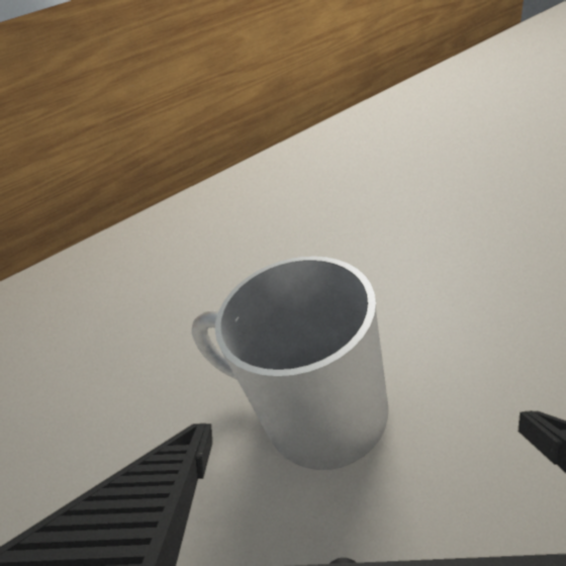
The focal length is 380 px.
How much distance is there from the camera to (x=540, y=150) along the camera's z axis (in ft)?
1.35

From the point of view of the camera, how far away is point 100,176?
1.948 ft

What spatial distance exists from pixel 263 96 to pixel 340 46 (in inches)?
7.22

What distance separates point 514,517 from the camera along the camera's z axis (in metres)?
0.18

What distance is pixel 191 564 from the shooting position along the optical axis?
19.8 centimetres

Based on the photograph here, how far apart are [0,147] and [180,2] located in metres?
0.32

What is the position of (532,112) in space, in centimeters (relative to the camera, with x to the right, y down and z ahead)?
(31.6, -21.6, 48.3)

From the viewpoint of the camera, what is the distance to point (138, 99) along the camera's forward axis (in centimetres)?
57.5

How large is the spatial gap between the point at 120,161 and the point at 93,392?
0.42m

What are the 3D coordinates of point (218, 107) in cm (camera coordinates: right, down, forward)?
(-10.8, -29.6, 64.3)

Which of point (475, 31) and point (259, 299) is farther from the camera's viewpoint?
point (475, 31)

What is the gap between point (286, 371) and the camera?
0.16 m

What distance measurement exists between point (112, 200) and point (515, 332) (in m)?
0.59

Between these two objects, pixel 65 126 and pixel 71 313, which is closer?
pixel 71 313

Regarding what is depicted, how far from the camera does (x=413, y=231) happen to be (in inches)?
14.20

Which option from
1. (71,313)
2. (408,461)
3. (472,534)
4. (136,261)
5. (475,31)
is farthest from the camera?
(475,31)

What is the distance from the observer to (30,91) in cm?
50.4
